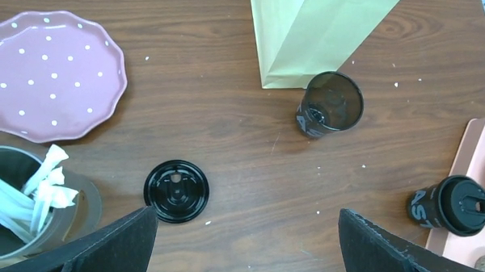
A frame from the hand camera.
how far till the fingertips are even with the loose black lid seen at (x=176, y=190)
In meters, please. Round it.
0.19 meters
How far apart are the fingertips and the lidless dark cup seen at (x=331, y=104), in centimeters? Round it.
41 centimeters
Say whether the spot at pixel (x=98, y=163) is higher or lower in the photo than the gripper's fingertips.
higher
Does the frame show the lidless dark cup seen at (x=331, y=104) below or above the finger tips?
above
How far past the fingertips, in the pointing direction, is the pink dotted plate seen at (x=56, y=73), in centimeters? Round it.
32 centimeters
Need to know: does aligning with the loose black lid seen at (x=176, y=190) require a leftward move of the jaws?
yep
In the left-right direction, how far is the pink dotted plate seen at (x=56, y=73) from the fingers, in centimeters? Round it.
left 29 centimeters
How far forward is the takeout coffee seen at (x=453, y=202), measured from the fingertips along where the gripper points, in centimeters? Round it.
17 centimeters
